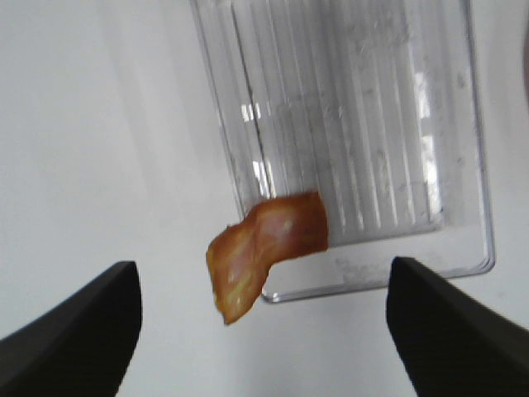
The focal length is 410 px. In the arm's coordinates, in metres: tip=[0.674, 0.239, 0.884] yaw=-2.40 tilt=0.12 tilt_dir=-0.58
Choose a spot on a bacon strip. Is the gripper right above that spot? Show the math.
Bacon strip: at (285, 227)
Going straight down, the gripper lands at: (266, 172)
Offset right in the picture ≈ 0.014 m
Offset up in the picture ≈ -0.036 m
Picture right, in the arm's axes = (cos(yaw), sin(yaw)) = (cos(-2.40), sin(-2.40)) = (-0.737, -0.675)
Picture up, in the arm's axes = (-sin(yaw), cos(yaw)) = (0.675, -0.737)
Move = offset right × picture right + offset up × picture up = 0.014 × (-0.737, -0.675) + (-0.036) × (0.675, -0.737) = (-0.035, 0.017) m
Goal = tip + move = (0.674, 0.239) + (-0.035, 0.017) = (0.639, 0.256) m
Length of the move = √((-0.035)² + 0.017²) = 0.039 m
Lined up (within 0.02 m)? 0.039 ≥ 0.02, so no
